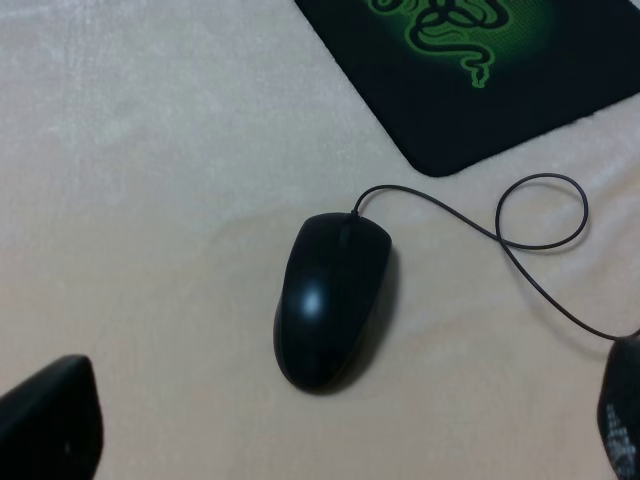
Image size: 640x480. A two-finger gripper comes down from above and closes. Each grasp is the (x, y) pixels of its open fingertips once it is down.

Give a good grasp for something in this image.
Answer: [[267, 283], [395, 313]]

